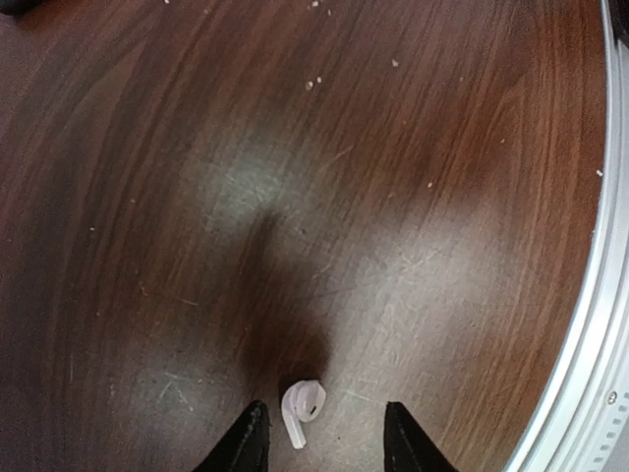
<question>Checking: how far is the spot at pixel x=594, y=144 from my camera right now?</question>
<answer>160 mm</answer>
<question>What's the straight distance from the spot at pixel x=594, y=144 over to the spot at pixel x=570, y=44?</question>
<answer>78 mm</answer>
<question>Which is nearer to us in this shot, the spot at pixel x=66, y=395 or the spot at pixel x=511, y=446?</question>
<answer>the spot at pixel x=66, y=395</answer>
